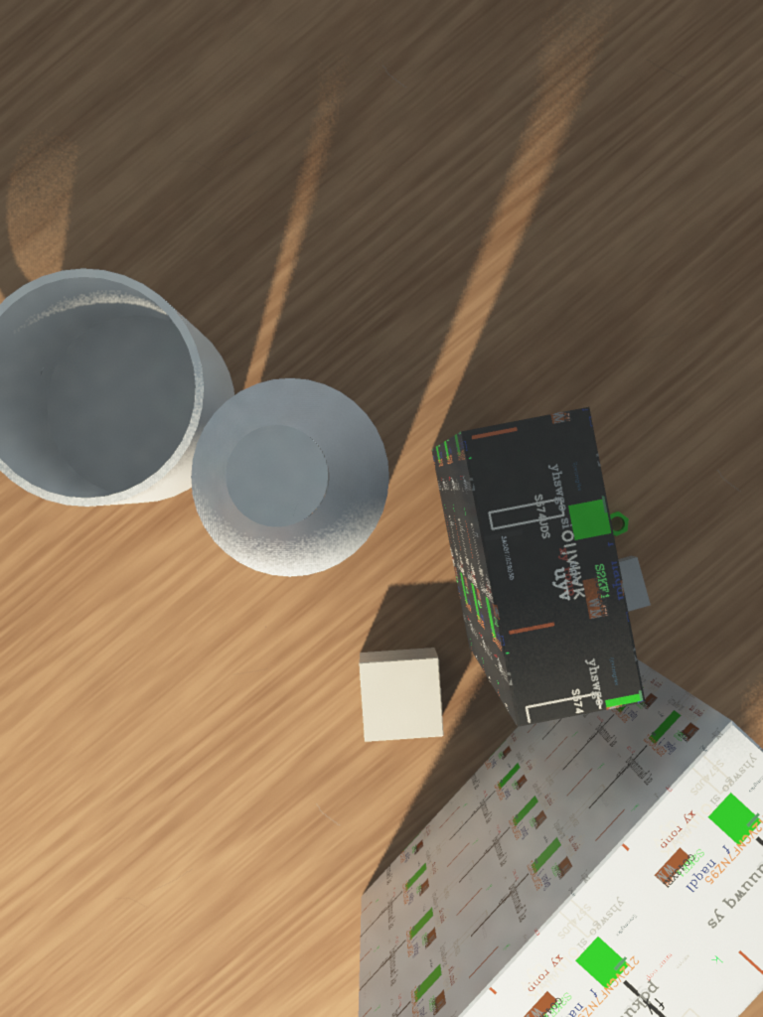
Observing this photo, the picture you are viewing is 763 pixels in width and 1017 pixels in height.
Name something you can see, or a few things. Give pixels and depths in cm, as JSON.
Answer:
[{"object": "bottle", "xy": [289, 477], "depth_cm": 37.5}]

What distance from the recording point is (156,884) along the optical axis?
0.578 metres

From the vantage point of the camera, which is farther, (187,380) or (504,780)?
(187,380)

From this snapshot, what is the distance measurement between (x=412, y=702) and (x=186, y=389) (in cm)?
17.1

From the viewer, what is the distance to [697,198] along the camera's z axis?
0.575 metres

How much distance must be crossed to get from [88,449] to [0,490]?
1.76 inches

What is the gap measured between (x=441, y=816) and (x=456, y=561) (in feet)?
0.381

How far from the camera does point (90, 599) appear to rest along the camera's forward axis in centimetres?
57.6

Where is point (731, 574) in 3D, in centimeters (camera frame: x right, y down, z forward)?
(15.8, 3.0, 57.8)

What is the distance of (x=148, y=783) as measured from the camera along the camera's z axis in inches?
22.74

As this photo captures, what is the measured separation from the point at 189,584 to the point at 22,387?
0.376 feet

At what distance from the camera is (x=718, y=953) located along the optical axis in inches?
14.52

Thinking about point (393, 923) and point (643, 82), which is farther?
point (643, 82)

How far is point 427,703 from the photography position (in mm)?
544

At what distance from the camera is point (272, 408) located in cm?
41.4

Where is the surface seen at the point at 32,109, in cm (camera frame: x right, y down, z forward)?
(-15.6, -17.8, 57.2)

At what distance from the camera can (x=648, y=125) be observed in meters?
0.574

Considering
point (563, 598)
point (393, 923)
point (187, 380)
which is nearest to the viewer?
point (563, 598)
